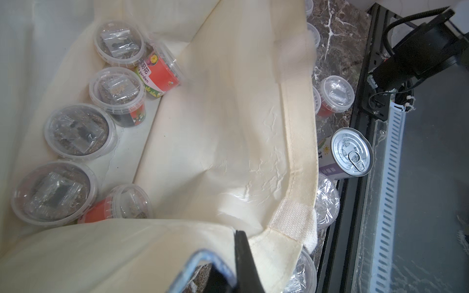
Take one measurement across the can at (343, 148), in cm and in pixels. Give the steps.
True size ~ 7.4 cm
Edges: (341, 128), (348, 177)
Size in the image = sqrt((348 - 341)**2 + (177 - 128)**2) = 49 px
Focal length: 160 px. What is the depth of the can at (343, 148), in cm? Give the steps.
Distance from the camera = focal length * true size / size in the image = 160 * 7.4 / 49 = 24.2 cm
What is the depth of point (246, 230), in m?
0.13
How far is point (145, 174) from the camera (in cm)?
26.3
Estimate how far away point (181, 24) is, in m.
0.25
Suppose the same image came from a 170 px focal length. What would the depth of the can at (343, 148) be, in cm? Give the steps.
Distance from the camera = focal length * true size / size in the image = 170 * 7.4 / 49 = 25.7 cm
